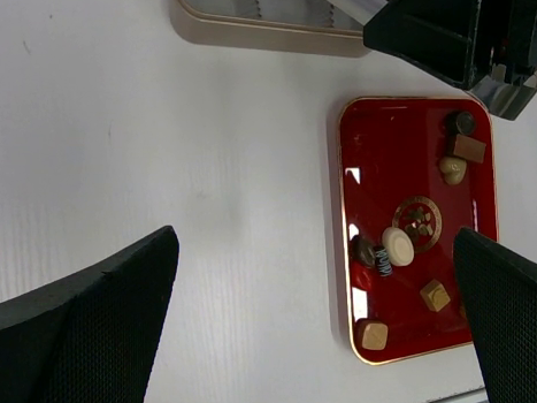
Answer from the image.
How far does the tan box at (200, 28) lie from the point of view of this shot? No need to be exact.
33 cm.
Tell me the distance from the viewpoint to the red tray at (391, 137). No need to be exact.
43 cm.
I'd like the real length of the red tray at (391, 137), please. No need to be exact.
24 cm.
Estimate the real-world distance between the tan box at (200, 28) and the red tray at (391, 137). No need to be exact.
19 cm.
